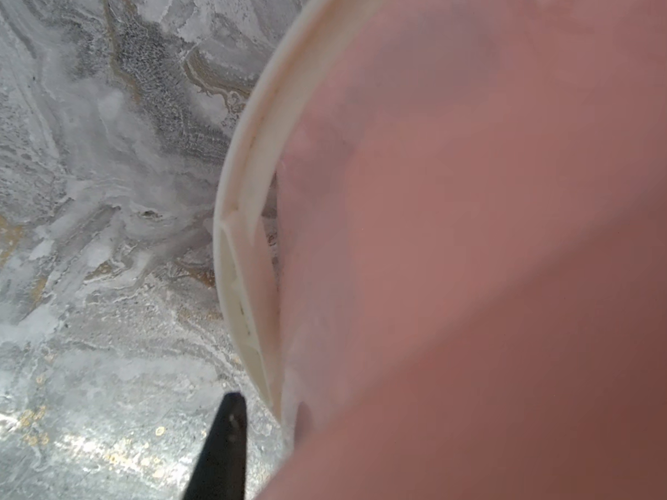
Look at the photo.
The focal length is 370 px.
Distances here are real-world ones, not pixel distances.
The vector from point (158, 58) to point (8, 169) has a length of 0.08 m.
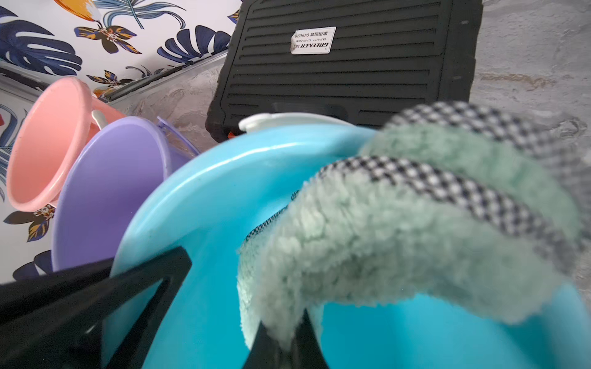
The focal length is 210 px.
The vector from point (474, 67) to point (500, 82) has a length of 0.10 m.
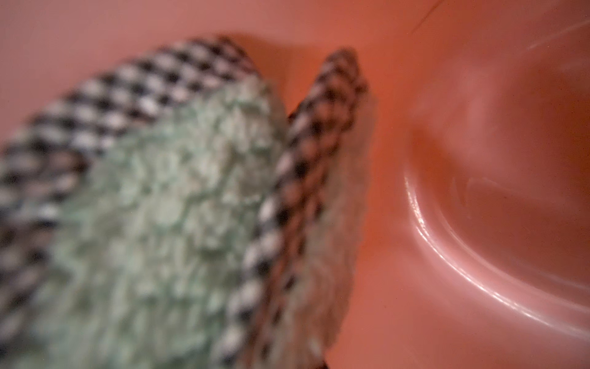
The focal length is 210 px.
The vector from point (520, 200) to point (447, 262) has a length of 0.05 m.
